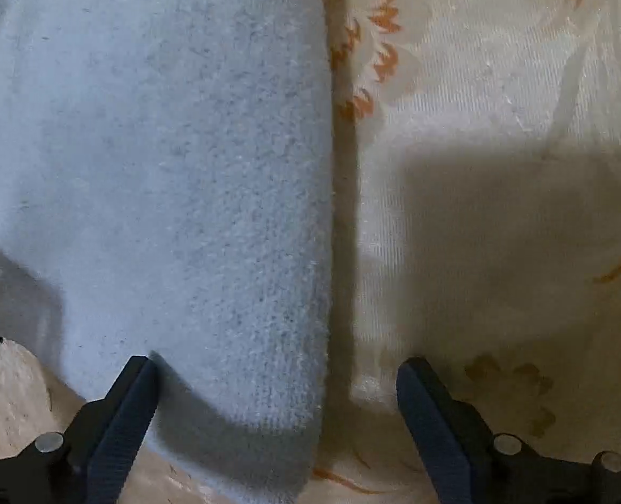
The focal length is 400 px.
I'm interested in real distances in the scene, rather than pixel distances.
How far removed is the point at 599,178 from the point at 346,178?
0.224 feet

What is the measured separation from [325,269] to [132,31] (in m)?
0.113

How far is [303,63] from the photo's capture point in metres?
0.104

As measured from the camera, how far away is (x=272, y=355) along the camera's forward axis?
11.8 cm

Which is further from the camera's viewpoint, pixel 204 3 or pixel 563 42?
pixel 204 3

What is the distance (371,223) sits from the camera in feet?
0.330

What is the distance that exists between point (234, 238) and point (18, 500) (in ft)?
0.305

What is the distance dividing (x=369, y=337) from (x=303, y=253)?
3.0cm

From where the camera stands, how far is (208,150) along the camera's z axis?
0.385ft

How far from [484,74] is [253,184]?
0.231ft

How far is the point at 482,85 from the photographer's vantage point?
81 millimetres

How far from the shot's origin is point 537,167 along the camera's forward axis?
0.257 feet

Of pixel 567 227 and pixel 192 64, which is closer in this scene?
pixel 567 227

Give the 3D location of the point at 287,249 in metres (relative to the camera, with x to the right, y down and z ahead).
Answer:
(-0.007, -0.001, 0.114)

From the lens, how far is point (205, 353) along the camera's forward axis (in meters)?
0.126

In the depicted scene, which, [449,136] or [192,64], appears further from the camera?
[192,64]

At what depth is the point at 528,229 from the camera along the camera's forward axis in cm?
8.2

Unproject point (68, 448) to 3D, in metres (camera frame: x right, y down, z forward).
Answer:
(-0.044, 0.036, 0.057)

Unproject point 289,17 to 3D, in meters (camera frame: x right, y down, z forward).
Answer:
(-0.005, -0.064, 0.094)

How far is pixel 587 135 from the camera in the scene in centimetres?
7.0
